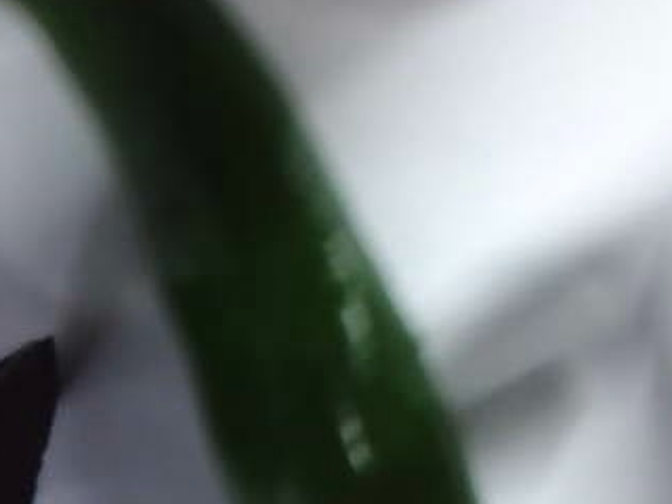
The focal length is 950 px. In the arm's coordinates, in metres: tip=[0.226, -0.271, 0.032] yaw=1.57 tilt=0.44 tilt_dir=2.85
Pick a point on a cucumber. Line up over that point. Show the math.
Cucumber: at (255, 280)
Where the gripper would land: (372, 368)
Offset right in the picture ≈ -0.016 m
Offset up in the picture ≈ 0.012 m
Picture right, in the arm's axes = (cos(yaw), sin(yaw)) = (cos(1.57), sin(1.57)) = (0.001, 1.000)
Picture up, in the arm's axes = (-sin(yaw), cos(yaw)) = (-1.000, 0.001)
Move = offset right × picture right + offset up × picture up = -0.016 × (0.001, 1.000) + 0.012 × (-1.000, 0.001) = (-0.012, -0.016) m
Target = tip + move = (0.226, -0.271) + (-0.012, -0.016) = (0.214, -0.287) m
Distance to move = √((-0.012)² + (-0.016)²) = 0.02000 m
Lined up before moving (within 0.02 m)? 0.02000 ≥ 0.02, so no
